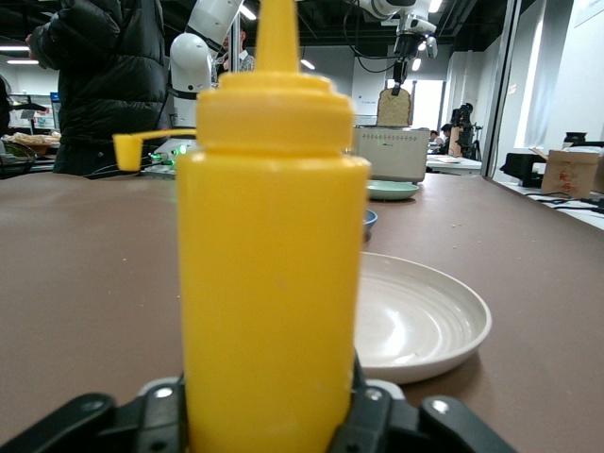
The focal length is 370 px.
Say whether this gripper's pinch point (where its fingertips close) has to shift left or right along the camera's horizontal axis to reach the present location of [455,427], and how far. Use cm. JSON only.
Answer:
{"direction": "right", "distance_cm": 5.1}

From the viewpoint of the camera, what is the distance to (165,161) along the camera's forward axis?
108.1 cm

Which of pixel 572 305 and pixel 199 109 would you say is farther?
pixel 572 305

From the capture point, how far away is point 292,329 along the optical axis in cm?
8.5

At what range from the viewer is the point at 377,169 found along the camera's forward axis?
1.186 metres

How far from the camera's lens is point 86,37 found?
1.070 m

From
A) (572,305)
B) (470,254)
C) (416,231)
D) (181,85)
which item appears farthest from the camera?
(181,85)

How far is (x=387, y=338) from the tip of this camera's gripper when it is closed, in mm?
115

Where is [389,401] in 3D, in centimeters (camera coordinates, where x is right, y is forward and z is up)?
(2.6, 11.2, -5.3)

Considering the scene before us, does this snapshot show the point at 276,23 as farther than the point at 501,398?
No

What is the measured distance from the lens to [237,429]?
9.0 centimetres

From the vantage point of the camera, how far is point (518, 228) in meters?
0.636

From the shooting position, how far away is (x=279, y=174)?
7.7 centimetres

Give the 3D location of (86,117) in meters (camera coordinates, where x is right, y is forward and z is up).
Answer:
(-0.696, 1.156, 0.354)

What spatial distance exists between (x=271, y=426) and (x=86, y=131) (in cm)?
132.8

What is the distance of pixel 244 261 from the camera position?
80 millimetres

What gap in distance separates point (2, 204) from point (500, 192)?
1.207 metres

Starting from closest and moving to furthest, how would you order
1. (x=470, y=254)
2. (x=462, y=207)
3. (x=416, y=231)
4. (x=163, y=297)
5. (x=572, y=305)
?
(x=163, y=297)
(x=572, y=305)
(x=470, y=254)
(x=416, y=231)
(x=462, y=207)

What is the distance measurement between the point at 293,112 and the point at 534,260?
49.2 centimetres

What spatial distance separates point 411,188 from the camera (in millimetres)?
935

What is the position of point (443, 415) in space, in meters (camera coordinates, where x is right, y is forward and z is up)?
(0.039, 0.102, -0.053)

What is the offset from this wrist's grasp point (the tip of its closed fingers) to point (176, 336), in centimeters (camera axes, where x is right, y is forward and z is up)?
(-7.8, 9.1, -1.6)

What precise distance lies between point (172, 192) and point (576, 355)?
779 mm

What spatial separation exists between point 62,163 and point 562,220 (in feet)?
4.667

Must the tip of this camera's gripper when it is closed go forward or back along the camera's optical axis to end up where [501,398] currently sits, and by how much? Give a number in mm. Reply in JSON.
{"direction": "forward", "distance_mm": 42}

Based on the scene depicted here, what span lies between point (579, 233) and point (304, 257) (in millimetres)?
724

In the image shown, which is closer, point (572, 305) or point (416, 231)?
point (572, 305)
